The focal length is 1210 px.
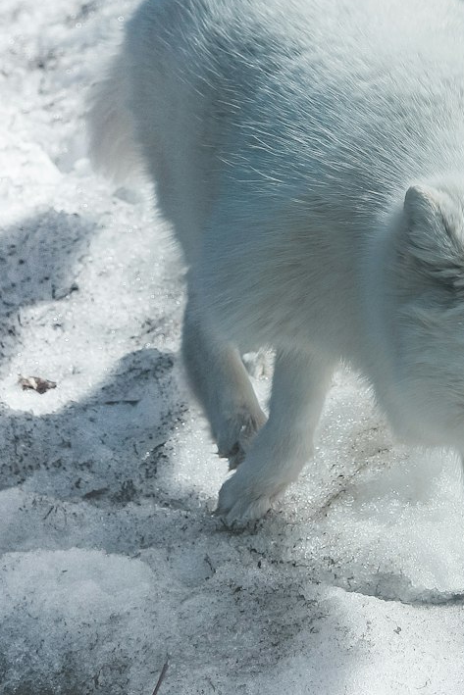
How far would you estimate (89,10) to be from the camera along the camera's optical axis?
4311mm

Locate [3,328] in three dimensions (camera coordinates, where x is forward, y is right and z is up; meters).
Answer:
(3.24, -0.60, 0.05)

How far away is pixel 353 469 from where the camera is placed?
2783 mm

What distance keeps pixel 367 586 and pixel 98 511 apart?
2.01ft

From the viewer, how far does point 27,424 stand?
2973mm

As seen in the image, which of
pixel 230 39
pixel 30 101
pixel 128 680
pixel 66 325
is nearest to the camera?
pixel 128 680

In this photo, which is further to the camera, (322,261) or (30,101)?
(30,101)

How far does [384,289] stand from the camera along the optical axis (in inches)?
81.2

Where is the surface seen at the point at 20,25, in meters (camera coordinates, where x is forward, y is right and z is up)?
(4.33, -0.76, 1.15)

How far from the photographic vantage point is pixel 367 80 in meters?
2.34

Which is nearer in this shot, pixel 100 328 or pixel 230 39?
pixel 230 39

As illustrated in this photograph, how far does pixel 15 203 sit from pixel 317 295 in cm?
153

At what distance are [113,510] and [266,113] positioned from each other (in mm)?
910

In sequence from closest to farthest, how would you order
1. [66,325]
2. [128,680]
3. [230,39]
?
[128,680] → [230,39] → [66,325]

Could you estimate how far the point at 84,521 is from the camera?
103 inches

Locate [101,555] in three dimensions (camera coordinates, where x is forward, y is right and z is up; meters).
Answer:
(2.43, -0.25, -0.40)

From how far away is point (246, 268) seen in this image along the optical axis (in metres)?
2.38

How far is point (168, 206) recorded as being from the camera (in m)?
3.04

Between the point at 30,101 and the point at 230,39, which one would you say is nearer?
the point at 230,39

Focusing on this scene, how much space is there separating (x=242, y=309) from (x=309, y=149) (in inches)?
13.8

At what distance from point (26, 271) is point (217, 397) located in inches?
34.0

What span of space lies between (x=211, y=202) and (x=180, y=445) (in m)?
0.64

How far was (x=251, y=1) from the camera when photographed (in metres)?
2.61
